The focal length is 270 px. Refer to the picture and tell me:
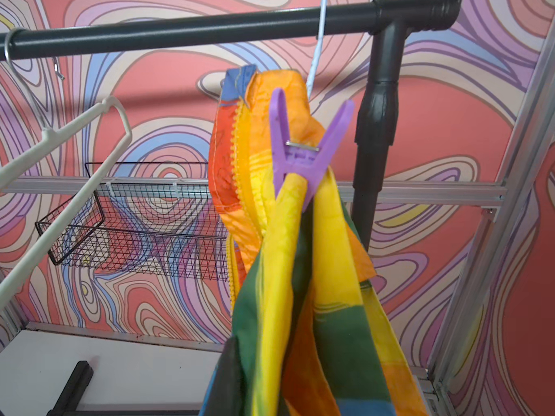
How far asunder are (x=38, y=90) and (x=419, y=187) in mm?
759

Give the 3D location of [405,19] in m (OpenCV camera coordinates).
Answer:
(0.088, -0.124, 0.199)

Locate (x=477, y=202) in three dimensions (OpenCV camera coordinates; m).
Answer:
(0.338, -0.011, 0.516)

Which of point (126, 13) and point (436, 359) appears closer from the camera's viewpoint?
point (126, 13)

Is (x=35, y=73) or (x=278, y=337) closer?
(x=278, y=337)

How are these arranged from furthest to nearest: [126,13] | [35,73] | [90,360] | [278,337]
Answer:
1. [90,360]
2. [35,73]
3. [126,13]
4. [278,337]

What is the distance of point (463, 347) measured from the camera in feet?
2.170

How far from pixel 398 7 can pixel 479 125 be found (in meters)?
0.381

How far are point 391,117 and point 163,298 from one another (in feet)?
2.312

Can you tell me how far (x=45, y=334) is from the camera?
2.418 ft

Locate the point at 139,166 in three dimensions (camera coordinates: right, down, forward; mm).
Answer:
(-302, -84, 556)

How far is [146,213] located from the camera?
0.610 m

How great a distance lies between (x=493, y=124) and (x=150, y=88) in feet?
1.963

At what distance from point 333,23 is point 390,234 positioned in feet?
1.558

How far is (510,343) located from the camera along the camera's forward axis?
0.533 m

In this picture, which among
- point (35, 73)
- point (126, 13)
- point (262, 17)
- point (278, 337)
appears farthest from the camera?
point (35, 73)

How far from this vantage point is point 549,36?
16.75 inches

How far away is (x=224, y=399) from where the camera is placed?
0.067 m

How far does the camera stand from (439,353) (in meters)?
0.707

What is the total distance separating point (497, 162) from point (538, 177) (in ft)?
0.179

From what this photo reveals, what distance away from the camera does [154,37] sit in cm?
18.9

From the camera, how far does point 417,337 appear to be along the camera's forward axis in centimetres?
70.8
